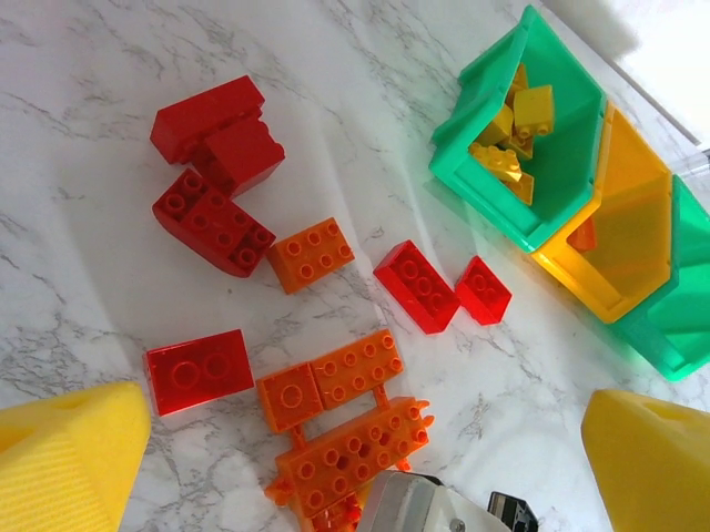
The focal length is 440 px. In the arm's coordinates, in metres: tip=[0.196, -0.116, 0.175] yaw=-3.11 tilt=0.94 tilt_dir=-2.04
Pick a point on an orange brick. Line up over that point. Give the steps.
Orange brick: pixel (308, 255)
Spot straight below the gripper: (194, 389)
Error right in the picture ≈ 0.061 m
Error up in the picture ≈ 0.080 m
Picture right, in the arm's axes = (cos(yaw), sin(yaw)) = (cos(-3.11), sin(-3.11)) = (-1.000, -0.032)
Picture up, in the arm's axes = (-sin(yaw), cos(yaw)) = (0.032, -1.000)
Move = error right × picture right + error up × picture up = 0.061 × (-1.000, -0.032) + 0.080 × (0.032, -1.000) = (-0.058, -0.082) m
Goal = tip + move = (0.196, -0.116) + (-0.058, -0.082) = (0.138, -0.198) m
Distance to move = √((-0.058)² + (-0.082)²) = 0.100 m
Lined up to begin with (within 0.02 m)? 0.100 ≥ 0.02, so no
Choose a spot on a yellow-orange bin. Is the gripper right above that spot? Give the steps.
Yellow-orange bin: pixel (615, 276)
Spot straight below the gripper: (194, 389)
Error right in the picture ≈ 0.386 m
Error up in the picture ≈ 0.109 m
Picture right, in the arm's axes = (cos(yaw), sin(yaw)) = (cos(-3.11), sin(-3.11)) = (-1.000, -0.032)
Picture up, in the arm's axes = (-sin(yaw), cos(yaw)) = (0.032, -1.000)
Move = error right × picture right + error up × picture up = 0.386 × (-1.000, -0.032) + 0.109 × (0.032, -1.000) = (-0.383, -0.121) m
Goal = tip + move = (0.196, -0.116) + (-0.383, -0.121) = (-0.187, -0.237) m
Distance to move = √((-0.383)² + (-0.121)²) = 0.402 m
Lined up (within 0.02 m)? 0.402 ≥ 0.02, so no
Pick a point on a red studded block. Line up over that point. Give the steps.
Red studded block: pixel (407, 276)
Spot straight below the gripper: (194, 389)
Error right in the picture ≈ 0.137 m
Error up in the picture ≈ 0.078 m
Picture right, in the arm's axes = (cos(yaw), sin(yaw)) = (cos(-3.11), sin(-3.11)) = (-1.000, -0.032)
Picture up, in the arm's axes = (-sin(yaw), cos(yaw)) = (0.032, -1.000)
Move = error right × picture right + error up × picture up = 0.137 × (-1.000, -0.032) + 0.078 × (0.032, -1.000) = (-0.135, -0.082) m
Goal = tip + move = (0.196, -0.116) + (-0.135, -0.082) = (0.061, -0.198) m
Distance to move = √((-0.135)² + (-0.082)²) = 0.158 m
Lined up to begin with (within 0.02 m)? 0.158 ≥ 0.02, so no
